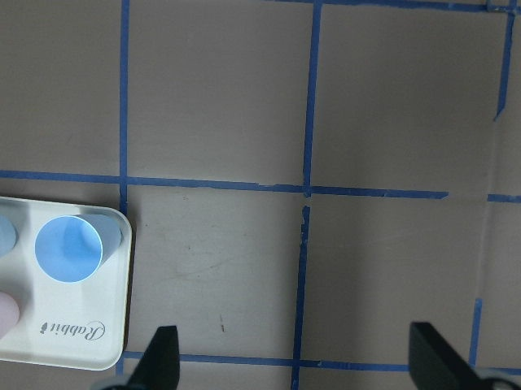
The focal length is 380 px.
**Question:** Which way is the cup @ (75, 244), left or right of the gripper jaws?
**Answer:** Left

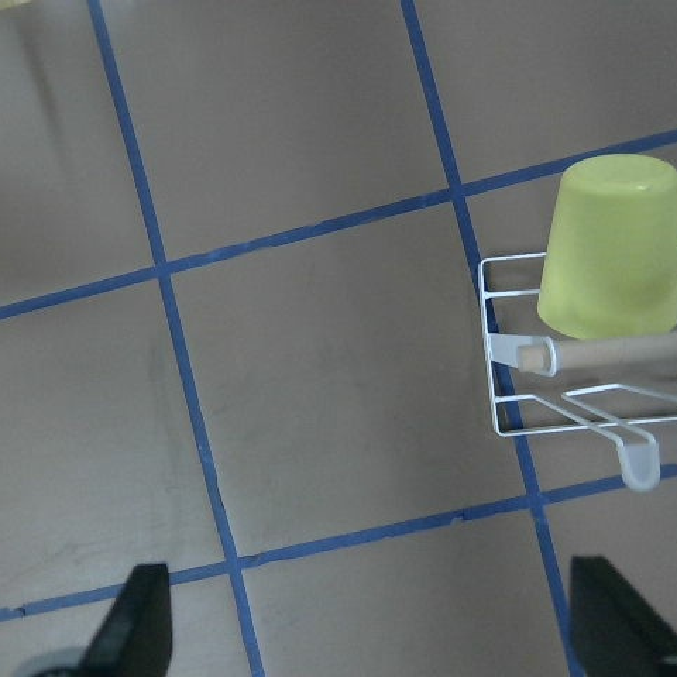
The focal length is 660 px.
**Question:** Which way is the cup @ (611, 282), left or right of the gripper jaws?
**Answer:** Right

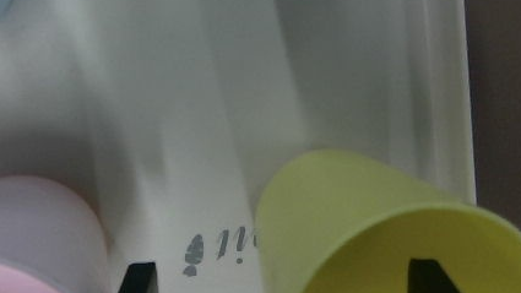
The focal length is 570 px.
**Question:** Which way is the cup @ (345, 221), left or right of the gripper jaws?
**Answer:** Right

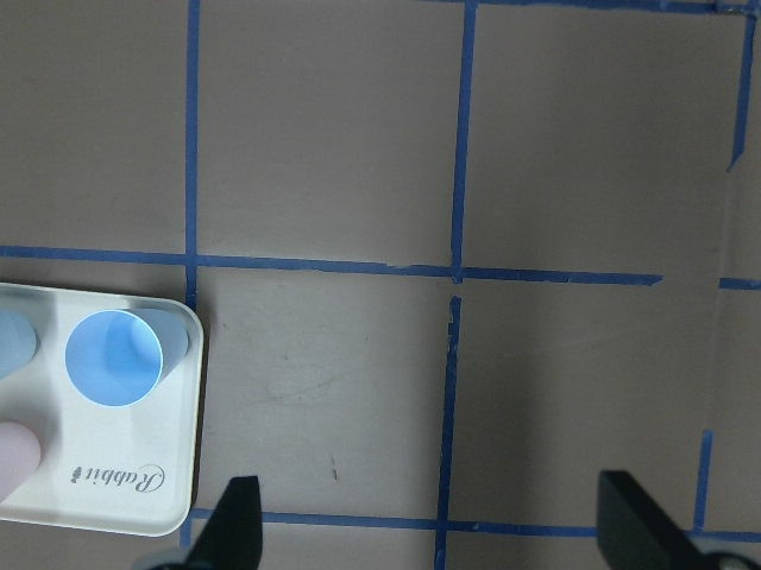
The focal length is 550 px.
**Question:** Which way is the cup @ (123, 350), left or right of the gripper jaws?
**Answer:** Left

